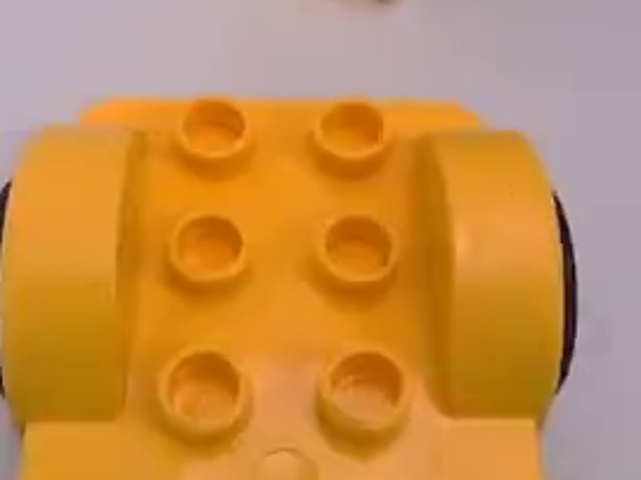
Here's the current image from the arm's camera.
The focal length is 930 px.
**in the picture how much farther away pixel (235, 65) is than pixel (455, 419)
Report lengths in cm.**
5.3 cm

**Say the depth of the yellow chassis at (287, 396). Report lengths in cm.**
9.2 cm

**Does pixel (46, 225) fall at a range of less than 4.4 cm from the camera? Reply YES or NO.**
NO

